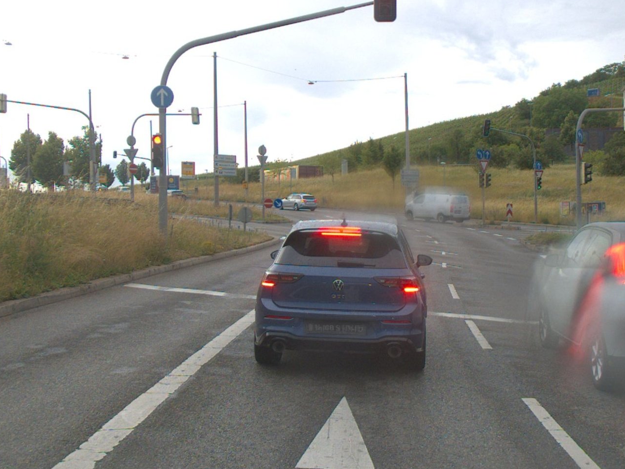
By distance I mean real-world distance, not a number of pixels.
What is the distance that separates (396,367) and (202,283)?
30.5 feet

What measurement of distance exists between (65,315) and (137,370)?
432cm

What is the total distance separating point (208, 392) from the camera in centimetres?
699

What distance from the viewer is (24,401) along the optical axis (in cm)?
648

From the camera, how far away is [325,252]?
760 cm

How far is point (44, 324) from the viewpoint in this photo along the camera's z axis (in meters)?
10.6

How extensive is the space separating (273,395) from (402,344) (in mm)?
1294

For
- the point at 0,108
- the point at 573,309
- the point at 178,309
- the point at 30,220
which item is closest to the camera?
the point at 573,309

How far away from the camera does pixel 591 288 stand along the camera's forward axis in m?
7.79

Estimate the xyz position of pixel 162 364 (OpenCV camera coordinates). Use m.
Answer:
(-1.49, 1.23, 7.98)

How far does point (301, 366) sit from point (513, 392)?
1.97 meters

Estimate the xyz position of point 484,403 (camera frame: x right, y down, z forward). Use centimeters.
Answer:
(144, 134, 659)

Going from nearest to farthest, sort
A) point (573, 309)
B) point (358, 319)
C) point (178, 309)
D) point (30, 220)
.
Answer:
1. point (358, 319)
2. point (573, 309)
3. point (178, 309)
4. point (30, 220)

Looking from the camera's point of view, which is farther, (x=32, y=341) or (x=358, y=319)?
(x=32, y=341)

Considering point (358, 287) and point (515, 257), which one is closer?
point (358, 287)

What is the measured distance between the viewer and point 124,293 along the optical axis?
47.0ft

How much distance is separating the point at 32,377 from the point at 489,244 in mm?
26391

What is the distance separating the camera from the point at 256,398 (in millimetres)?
7473

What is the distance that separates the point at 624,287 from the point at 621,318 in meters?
0.27

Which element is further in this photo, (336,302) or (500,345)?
(500,345)

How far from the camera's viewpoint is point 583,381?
7657 millimetres

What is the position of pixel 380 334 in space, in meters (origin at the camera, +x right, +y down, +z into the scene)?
(0.64, 0.90, 7.44)

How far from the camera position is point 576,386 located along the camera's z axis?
7.51 metres
